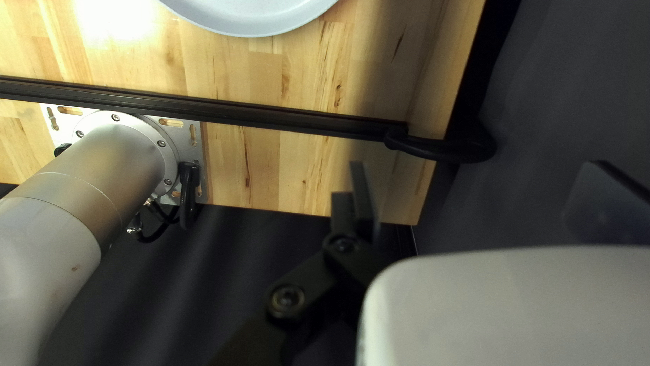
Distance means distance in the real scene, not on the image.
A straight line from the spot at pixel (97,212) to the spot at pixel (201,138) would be 0.15 meters long.
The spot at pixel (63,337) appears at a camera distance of 0.51 meters.
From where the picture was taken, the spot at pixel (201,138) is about 0.43 meters away.
